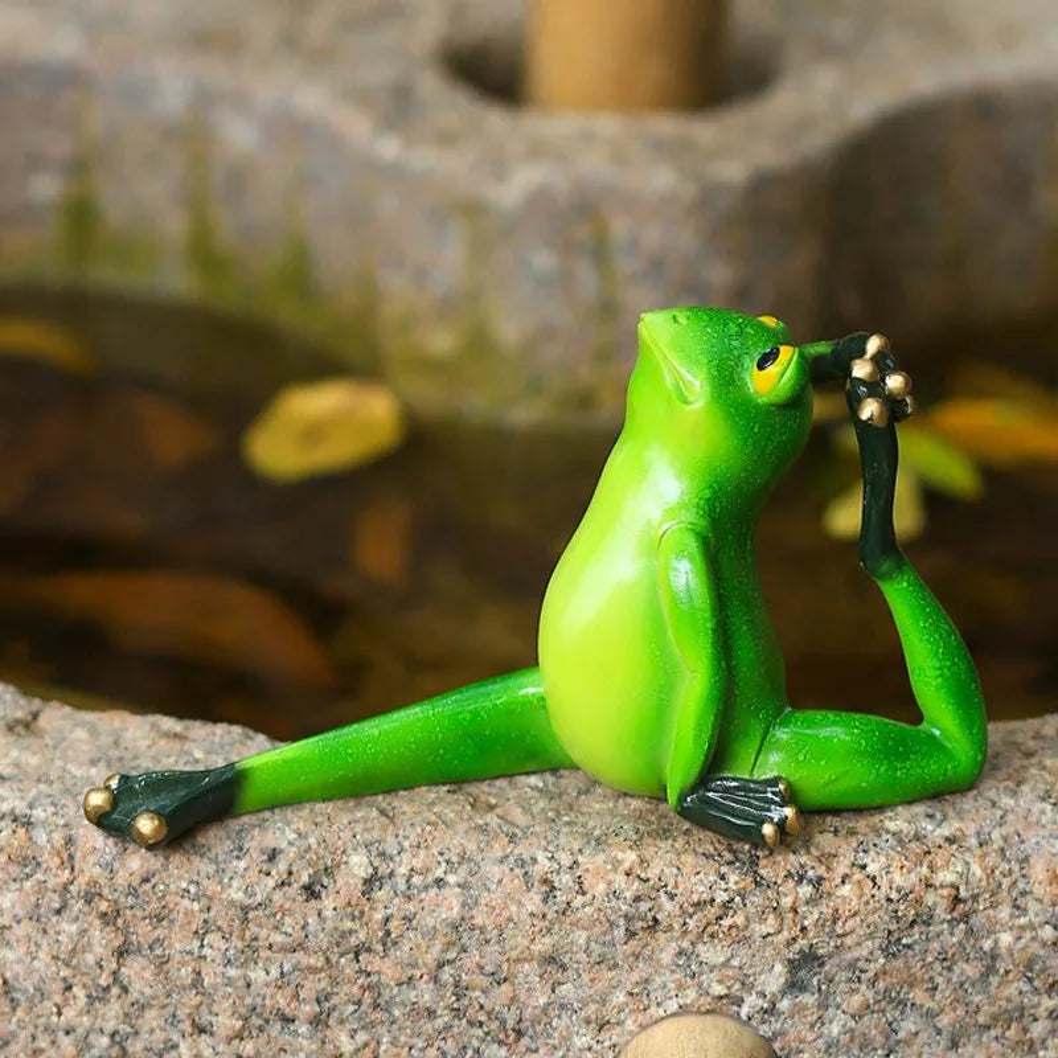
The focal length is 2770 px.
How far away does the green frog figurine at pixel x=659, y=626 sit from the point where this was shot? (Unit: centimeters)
Its depth is about 48.7 centimeters.

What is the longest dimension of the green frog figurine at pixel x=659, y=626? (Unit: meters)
Looks like 0.145 meters.

